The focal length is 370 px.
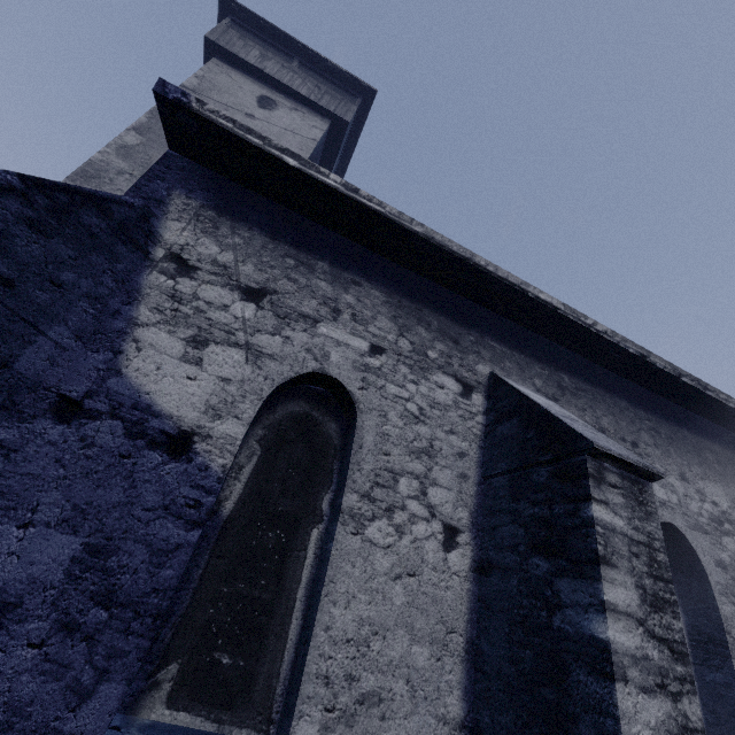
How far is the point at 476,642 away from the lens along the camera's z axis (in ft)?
9.60

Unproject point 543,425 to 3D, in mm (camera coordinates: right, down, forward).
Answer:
(1486, 489, 3098)

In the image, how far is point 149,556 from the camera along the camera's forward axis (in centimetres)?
240

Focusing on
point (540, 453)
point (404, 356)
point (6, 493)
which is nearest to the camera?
point (6, 493)

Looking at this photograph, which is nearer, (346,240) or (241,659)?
(241,659)

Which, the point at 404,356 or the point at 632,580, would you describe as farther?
the point at 404,356

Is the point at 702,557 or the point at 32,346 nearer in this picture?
the point at 32,346

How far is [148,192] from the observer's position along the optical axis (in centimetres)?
359

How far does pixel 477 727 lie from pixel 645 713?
1.23 meters

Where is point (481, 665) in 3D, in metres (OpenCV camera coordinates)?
(0.87, 2.26, 2.79)

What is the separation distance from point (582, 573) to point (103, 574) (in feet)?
9.85

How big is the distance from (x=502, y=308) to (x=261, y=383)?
122 inches

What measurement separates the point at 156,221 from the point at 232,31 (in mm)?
9256

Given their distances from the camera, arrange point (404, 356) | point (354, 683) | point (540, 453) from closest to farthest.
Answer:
point (354, 683) < point (540, 453) < point (404, 356)

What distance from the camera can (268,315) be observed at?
3.50 metres

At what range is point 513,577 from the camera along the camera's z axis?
2820 millimetres

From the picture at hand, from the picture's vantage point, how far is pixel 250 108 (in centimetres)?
856

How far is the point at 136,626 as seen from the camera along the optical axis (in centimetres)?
224

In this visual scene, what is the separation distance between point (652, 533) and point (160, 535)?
11.0 ft

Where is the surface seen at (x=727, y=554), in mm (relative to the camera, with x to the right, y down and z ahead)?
(4347, 2253, 4438)

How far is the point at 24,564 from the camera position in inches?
85.6

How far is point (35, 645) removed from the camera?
6.73 feet

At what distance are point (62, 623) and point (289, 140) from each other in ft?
30.7
